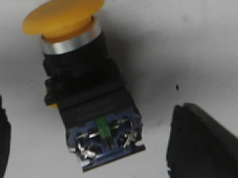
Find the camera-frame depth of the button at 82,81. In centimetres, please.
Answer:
15.7cm
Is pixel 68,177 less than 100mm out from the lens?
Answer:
no
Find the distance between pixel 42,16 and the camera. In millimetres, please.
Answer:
145mm
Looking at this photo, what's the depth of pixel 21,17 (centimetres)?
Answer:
16.8cm
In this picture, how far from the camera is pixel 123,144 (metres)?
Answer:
0.171m
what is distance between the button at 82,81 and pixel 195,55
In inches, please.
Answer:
2.6in
